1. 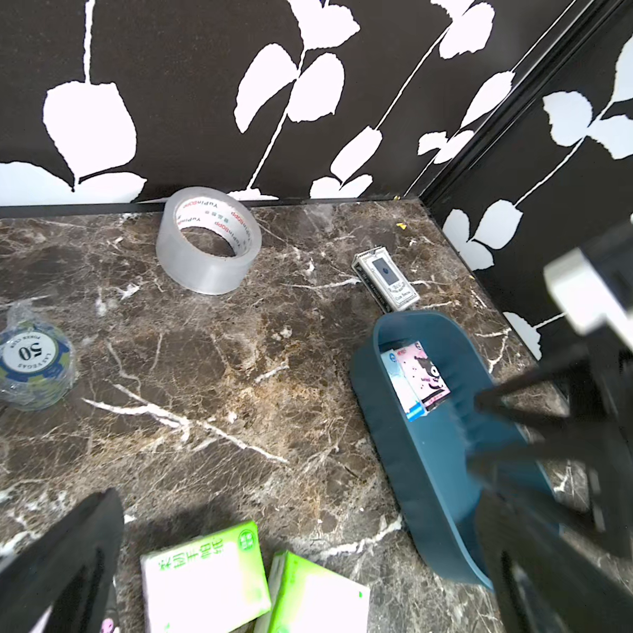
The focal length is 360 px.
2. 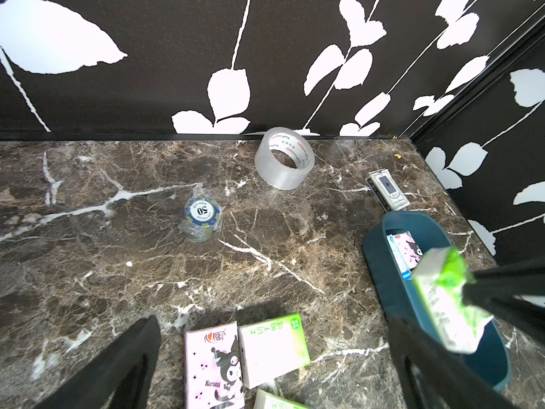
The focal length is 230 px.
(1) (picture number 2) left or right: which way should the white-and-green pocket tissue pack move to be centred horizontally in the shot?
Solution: left
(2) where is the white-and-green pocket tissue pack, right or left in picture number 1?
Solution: left
